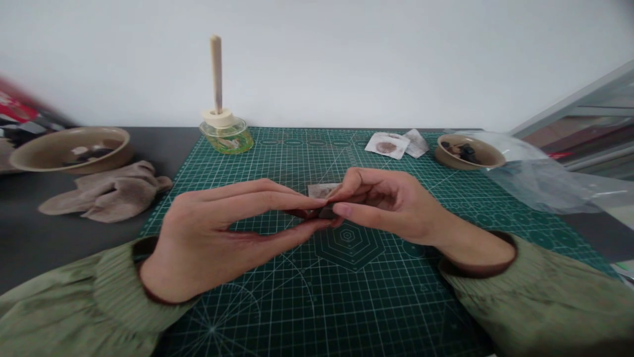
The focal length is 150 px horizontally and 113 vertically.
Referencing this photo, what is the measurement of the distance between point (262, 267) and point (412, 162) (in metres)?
0.332

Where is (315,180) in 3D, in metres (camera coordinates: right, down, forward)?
(0.002, 0.002, 0.256)

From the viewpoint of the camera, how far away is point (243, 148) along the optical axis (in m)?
0.277

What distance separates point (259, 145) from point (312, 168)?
4.86 inches

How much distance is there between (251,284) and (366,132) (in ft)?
1.308

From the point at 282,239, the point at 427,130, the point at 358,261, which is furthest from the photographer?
the point at 427,130

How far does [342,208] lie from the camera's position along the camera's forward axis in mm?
128

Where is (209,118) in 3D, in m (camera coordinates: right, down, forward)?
(-0.153, -0.117, 0.224)

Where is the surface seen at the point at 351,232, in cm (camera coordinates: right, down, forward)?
(4.9, 9.3, 20.1)

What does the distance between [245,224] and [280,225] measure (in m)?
0.033

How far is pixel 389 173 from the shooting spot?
14.3 centimetres

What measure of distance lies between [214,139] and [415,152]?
1.205 ft

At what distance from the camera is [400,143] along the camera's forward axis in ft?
1.034

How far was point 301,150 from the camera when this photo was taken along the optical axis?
11.88 inches

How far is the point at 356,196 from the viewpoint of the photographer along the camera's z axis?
166 mm

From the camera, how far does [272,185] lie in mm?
126

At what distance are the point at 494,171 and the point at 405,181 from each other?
1.080ft

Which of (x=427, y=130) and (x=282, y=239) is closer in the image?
(x=282, y=239)

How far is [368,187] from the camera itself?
0.527ft

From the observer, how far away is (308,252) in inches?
7.18

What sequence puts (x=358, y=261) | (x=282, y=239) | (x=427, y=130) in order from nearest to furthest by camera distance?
(x=282, y=239) < (x=358, y=261) < (x=427, y=130)
